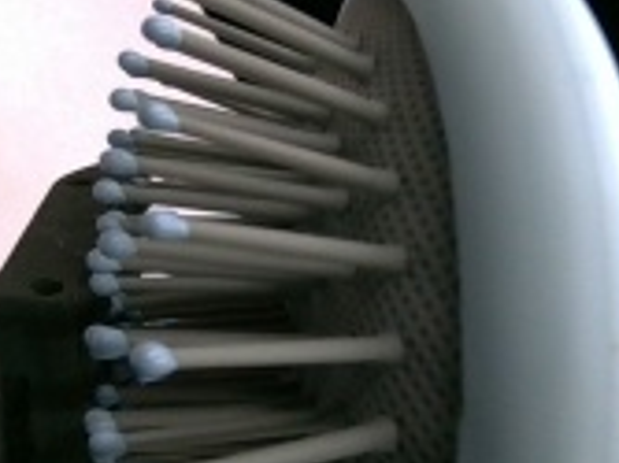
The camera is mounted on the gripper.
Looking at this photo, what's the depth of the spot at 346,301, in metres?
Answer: Around 0.085 metres
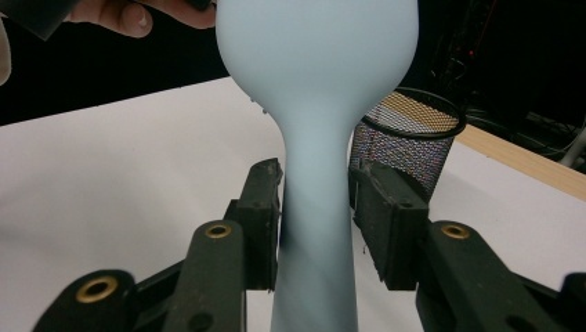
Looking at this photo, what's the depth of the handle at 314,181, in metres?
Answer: Around 0.092 metres
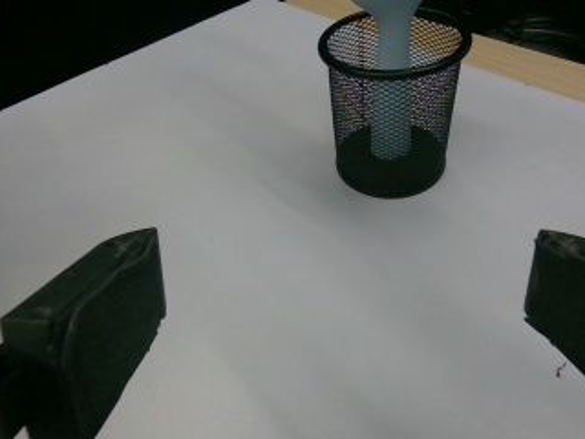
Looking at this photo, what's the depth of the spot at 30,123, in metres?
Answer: Around 0.426 metres
